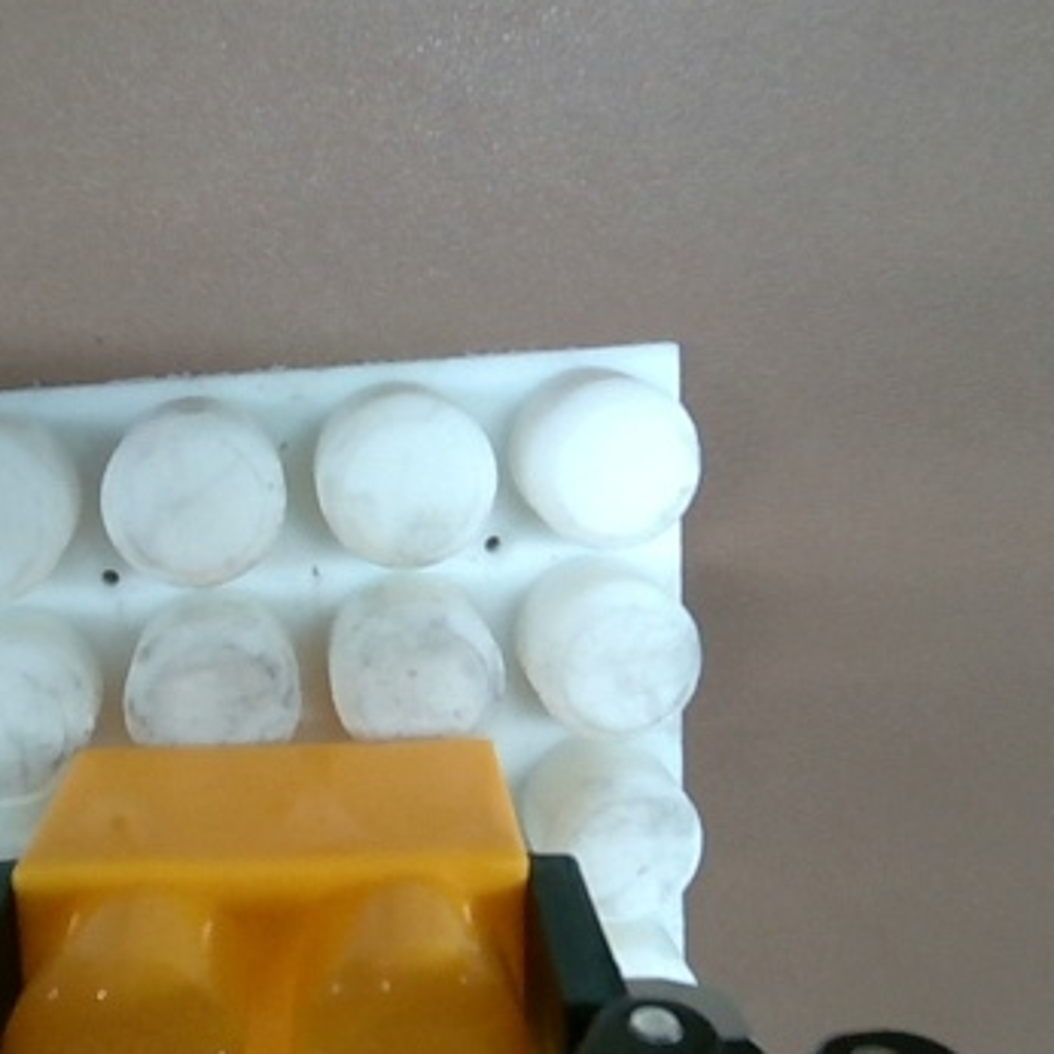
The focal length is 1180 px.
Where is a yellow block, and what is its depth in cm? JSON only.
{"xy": [245, 918], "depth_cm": 14.1}
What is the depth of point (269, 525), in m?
0.17
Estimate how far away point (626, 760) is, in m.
0.18
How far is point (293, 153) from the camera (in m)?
0.19
